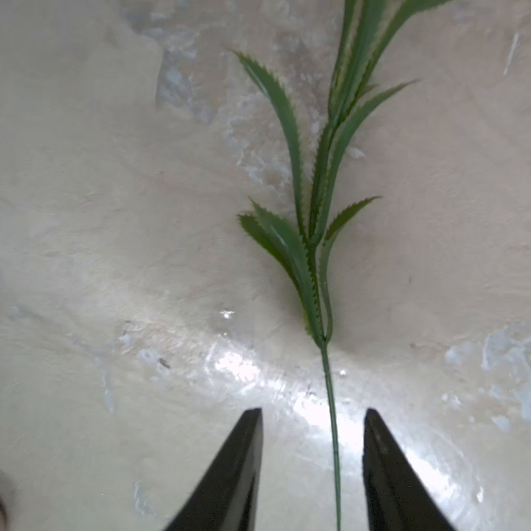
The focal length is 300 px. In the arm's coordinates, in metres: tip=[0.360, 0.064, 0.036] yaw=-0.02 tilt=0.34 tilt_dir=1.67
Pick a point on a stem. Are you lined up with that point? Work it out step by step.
Stem: at (325, 358)
Where the gripper would land: (309, 386)
Error right in the image ≈ 0.006 m
Error up in the image ≈ 0.011 m
Image right, in the arm's axes = (cos(yaw), sin(yaw)) = (cos(-0.02), sin(-0.02)) = (1.000, -0.020)
Image up, in the arm's axes = (-sin(yaw), cos(yaw)) = (0.020, 1.000)
Move = error right × image right + error up × image up = 0.006 × (1.000, -0.020) + 0.011 × (0.020, 1.000) = (0.006, 0.011) m
Target = tip + move = (0.360, 0.064) + (0.006, 0.011) = (0.366, 0.075) m
Length of the move = √(0.006² + 0.011²) = 0.013 m
Lined up (within 0.02 m)? 0.013 < 0.02, so yes
